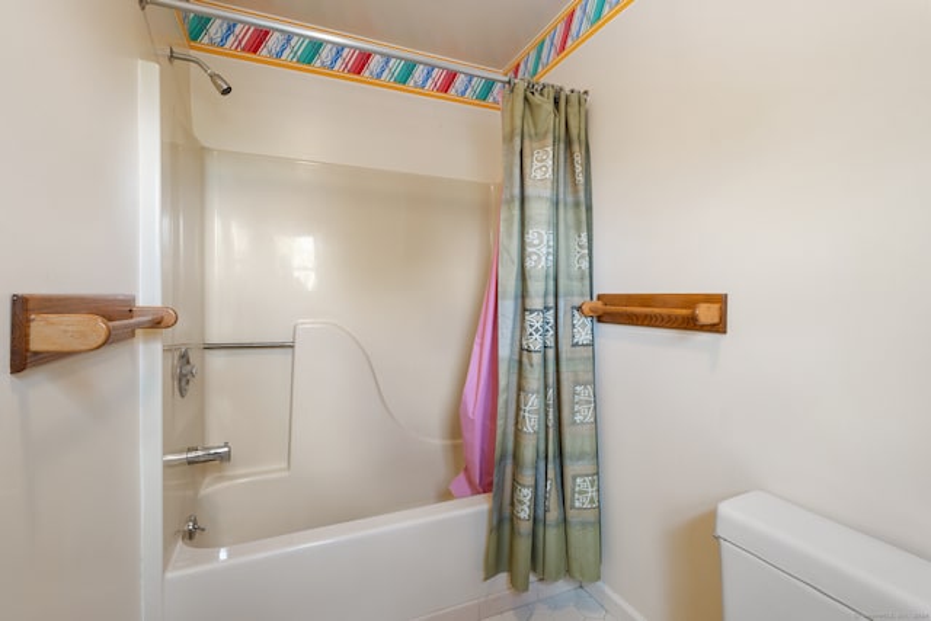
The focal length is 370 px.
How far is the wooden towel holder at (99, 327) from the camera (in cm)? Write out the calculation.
Edges: (10, 321), (176, 323)
True span ≈ 21.8 cm
Span in pixels = √((176 − 10)² + (323 − 321)²) = 166 px
Depth = focal length × true span ÷ span in pixels = 370 × 21.8 ÷ 166 = 48.6 cm
